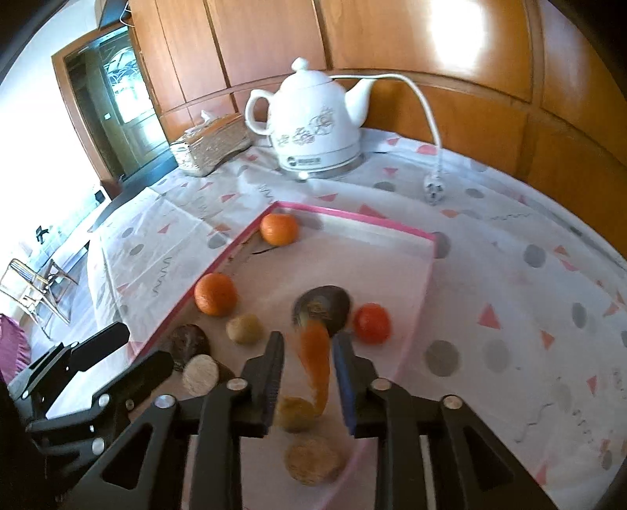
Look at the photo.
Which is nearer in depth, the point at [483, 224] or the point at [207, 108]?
the point at [483, 224]

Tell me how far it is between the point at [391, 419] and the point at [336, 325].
110 mm

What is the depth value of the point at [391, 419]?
61 mm

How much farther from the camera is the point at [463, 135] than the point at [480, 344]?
134 mm

